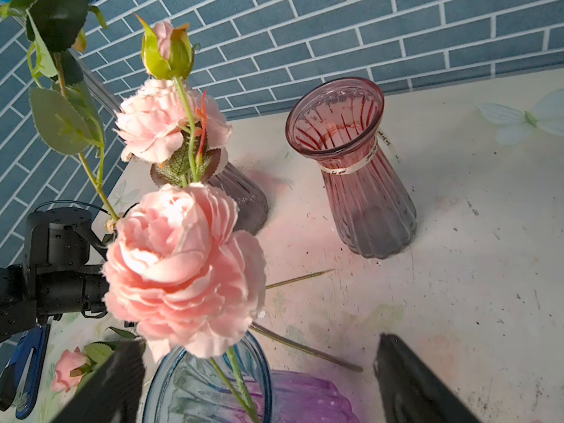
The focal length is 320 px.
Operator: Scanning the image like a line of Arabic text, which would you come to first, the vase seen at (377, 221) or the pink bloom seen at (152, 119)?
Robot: The vase
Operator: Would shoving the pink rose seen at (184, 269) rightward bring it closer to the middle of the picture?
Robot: Yes
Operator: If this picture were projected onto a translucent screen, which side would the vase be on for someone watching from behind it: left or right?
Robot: Left
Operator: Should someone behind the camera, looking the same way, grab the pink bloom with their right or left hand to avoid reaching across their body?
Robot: Left
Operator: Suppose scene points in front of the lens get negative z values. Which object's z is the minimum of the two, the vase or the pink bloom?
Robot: The vase
